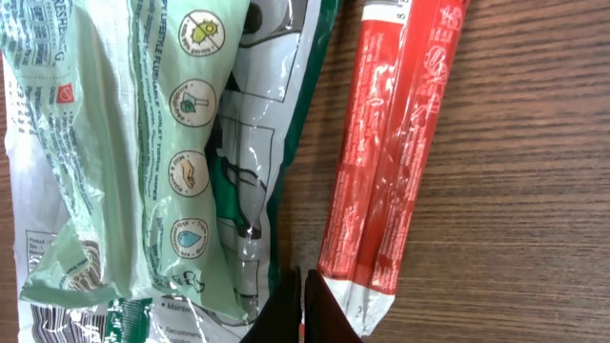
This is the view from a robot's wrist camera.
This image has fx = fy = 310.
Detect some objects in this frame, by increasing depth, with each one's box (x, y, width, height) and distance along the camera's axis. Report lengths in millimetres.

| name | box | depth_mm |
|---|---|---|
| light green wipes packet | [0, 0, 249, 319] | 82 |
| white and green plastic bag | [2, 0, 335, 342] | 86 |
| red plastic packet | [318, 0, 151, 335] | 88 |

